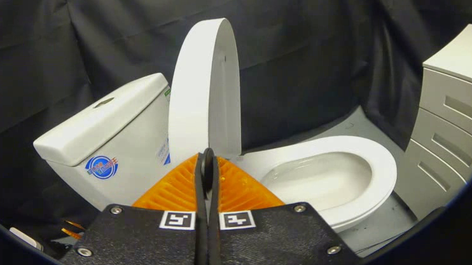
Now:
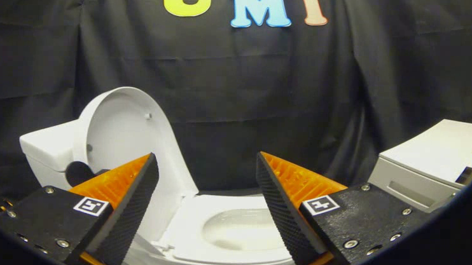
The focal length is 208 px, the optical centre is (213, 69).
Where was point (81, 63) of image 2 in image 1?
[89, 55]
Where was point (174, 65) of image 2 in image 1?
[180, 27]
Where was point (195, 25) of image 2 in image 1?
out of view
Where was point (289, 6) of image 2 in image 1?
out of view
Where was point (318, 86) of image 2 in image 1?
[331, 12]
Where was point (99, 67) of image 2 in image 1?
[106, 53]
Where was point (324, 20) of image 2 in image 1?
out of view
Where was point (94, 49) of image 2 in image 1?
[95, 37]
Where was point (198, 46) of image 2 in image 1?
[196, 1]
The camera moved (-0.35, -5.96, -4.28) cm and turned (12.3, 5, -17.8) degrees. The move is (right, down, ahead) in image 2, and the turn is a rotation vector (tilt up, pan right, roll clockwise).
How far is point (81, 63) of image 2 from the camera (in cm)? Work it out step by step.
Same point in image 1: (89, 55)
Lens distortion: too large to triangulate
Depth by eye: about 99.0 cm
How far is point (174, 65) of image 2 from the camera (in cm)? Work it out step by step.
Same point in image 1: (180, 27)
Lens distortion: too large to triangulate
Depth by eye: about 113.5 cm
